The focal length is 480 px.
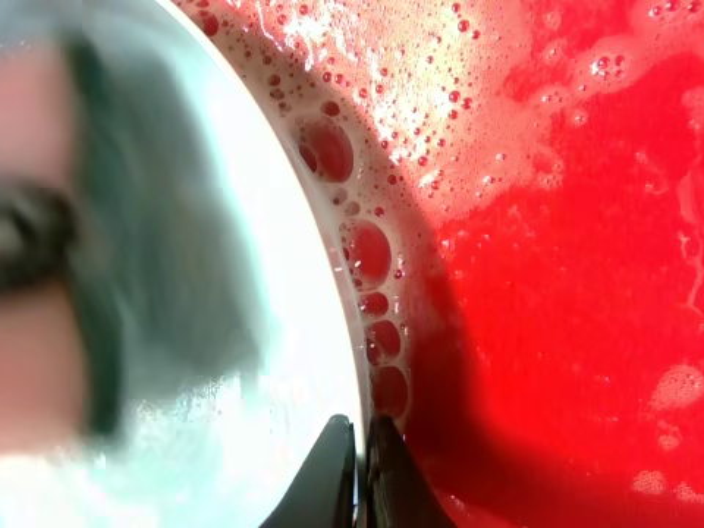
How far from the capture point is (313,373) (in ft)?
0.323

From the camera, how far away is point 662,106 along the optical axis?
7.0 centimetres

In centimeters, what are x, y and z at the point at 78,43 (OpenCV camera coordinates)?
(-6.0, -4.8, 10.4)

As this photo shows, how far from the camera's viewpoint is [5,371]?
13.1 cm

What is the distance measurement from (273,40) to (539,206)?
6.0 cm

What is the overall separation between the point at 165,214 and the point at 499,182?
7.1 centimetres

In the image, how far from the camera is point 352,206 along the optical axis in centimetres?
9.2

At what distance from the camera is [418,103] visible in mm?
86

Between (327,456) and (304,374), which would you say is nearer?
(327,456)

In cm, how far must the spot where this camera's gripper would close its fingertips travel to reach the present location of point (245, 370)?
2.9

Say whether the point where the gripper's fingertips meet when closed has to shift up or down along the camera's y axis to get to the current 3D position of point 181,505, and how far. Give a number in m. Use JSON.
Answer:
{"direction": "down", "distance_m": 0.027}

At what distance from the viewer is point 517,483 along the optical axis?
0.289ft

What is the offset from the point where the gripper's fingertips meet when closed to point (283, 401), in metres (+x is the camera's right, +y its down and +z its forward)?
(-0.016, -0.005, 0.008)

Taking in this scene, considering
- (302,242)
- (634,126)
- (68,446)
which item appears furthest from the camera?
(68,446)

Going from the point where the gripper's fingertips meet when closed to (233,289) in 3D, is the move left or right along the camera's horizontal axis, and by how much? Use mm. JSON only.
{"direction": "left", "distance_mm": 27}

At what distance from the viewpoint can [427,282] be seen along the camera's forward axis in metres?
0.090

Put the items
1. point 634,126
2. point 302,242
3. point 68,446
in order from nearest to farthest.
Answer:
point 634,126 → point 302,242 → point 68,446

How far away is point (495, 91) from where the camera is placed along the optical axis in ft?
0.263

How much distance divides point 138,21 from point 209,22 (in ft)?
0.053

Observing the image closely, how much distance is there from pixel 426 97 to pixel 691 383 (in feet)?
0.211

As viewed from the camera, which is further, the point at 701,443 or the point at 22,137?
the point at 22,137

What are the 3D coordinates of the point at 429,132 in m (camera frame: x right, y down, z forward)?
(0.014, -0.024, 0.086)

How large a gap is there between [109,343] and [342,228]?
0.070 m

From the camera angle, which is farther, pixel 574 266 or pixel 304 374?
pixel 304 374

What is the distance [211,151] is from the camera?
99 mm

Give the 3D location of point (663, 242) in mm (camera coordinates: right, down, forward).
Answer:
(49, -3, 73)
